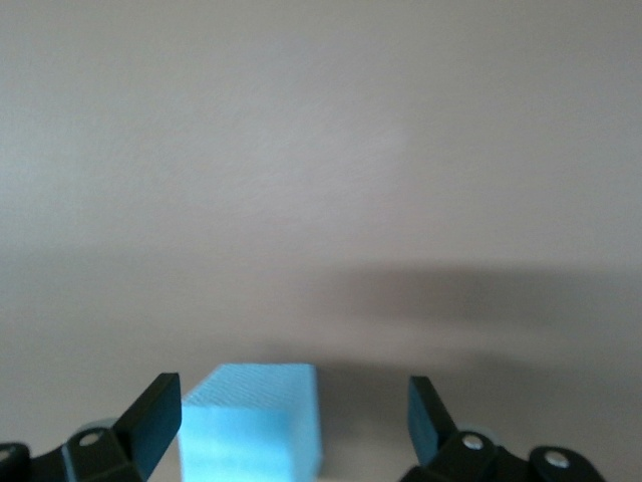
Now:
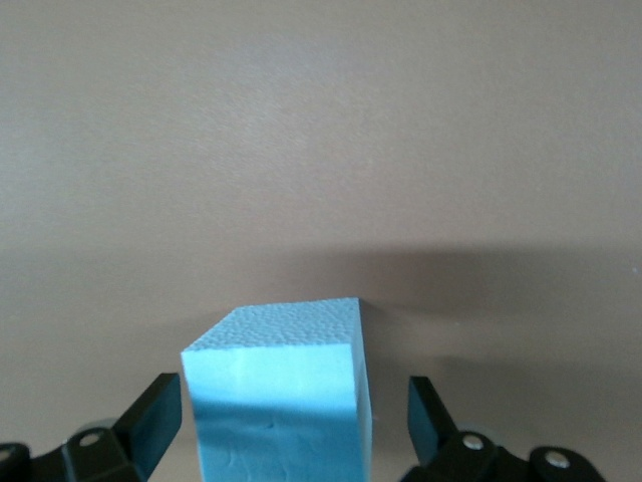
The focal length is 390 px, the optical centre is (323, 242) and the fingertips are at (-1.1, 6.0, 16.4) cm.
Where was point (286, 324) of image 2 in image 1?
[253, 388]
